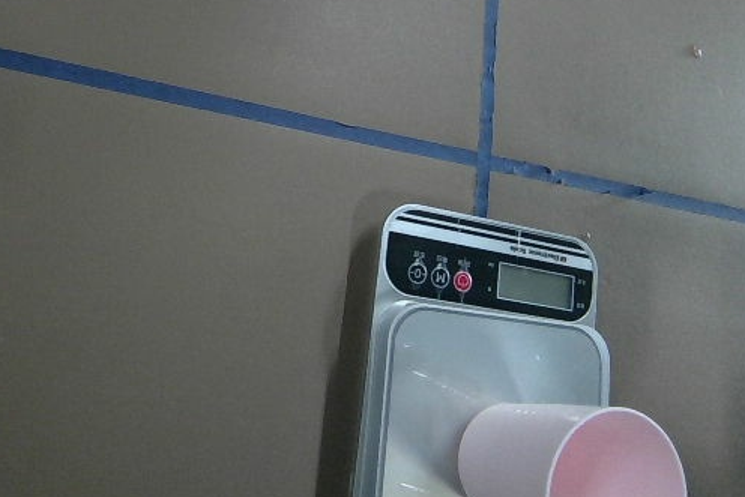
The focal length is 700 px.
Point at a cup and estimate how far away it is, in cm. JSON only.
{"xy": [589, 476], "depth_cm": 34.6}
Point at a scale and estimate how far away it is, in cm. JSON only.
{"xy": [485, 304], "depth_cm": 40.3}
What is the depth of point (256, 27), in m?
0.397
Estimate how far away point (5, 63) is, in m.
0.347
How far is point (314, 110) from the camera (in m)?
0.402
